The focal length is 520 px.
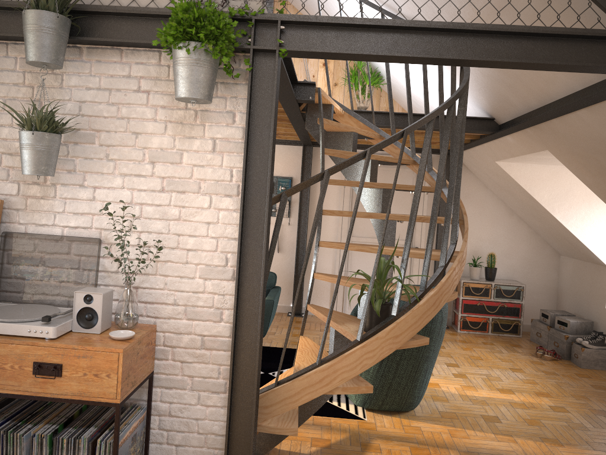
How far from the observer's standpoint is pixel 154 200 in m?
2.66

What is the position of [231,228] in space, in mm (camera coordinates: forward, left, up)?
(2641, 362, -117)

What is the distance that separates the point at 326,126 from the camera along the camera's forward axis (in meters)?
4.09

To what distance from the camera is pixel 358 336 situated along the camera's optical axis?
9.40 ft

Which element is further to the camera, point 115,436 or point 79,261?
point 79,261

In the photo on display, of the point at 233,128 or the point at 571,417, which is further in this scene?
the point at 571,417

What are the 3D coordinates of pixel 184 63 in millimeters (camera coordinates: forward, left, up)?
(2367, 536, 641)

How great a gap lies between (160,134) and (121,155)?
227 millimetres

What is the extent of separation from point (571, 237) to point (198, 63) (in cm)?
527

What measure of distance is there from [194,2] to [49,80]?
885mm

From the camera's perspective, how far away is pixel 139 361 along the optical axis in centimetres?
242

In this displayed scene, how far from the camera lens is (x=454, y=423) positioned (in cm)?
401

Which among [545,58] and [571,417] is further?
[571,417]

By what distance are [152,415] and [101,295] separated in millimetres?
732

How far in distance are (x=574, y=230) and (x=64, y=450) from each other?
5.57 m

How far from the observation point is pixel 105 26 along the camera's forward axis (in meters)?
2.62

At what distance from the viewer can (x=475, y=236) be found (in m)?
7.24

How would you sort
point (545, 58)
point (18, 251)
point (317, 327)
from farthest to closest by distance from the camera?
point (317, 327), point (18, 251), point (545, 58)

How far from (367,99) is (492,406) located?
3.87 m

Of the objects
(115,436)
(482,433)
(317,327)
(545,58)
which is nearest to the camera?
(115,436)

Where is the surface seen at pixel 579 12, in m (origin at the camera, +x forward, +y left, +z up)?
(2.72, -1.43, 1.00)

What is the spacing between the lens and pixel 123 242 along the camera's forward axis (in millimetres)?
2418

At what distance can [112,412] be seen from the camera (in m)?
2.51
